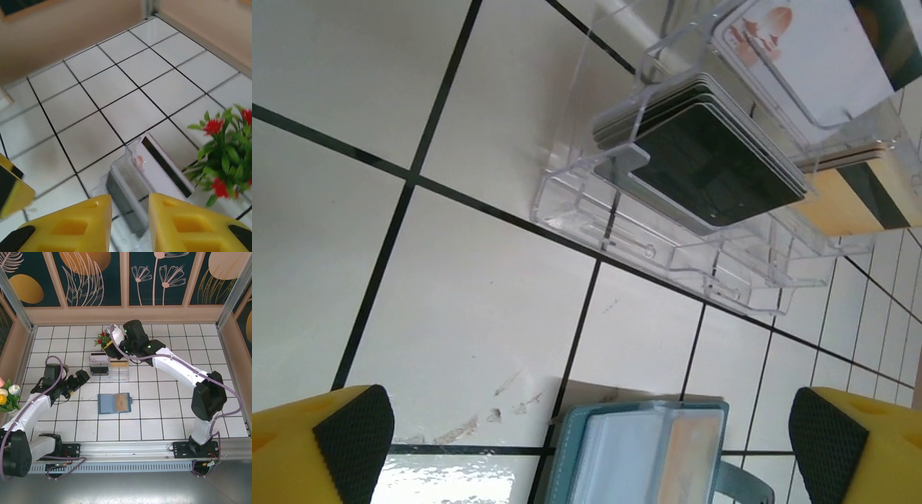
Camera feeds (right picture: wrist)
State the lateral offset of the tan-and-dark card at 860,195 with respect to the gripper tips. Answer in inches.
Laterally, the tan-and-dark card at 860,195 lies away from the gripper tips by 6 inches to the right.
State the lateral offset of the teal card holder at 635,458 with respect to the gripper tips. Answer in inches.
Laterally, the teal card holder at 635,458 lies away from the gripper tips by 1 inch to the right.
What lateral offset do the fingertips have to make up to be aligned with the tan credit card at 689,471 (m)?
To be in line with the tan credit card at 689,471, the fingertips should slide 0.06 meters to the right.
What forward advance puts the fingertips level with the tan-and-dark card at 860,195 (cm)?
Depth-wise, along the approach, the tan-and-dark card at 860,195 lies in front of the fingers by 14 centimeters.
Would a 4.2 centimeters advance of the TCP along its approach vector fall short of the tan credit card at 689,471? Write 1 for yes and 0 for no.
1
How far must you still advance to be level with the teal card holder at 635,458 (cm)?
The remaining forward travel before the fingers are even with the teal card holder at 635,458 is 8 centimeters.
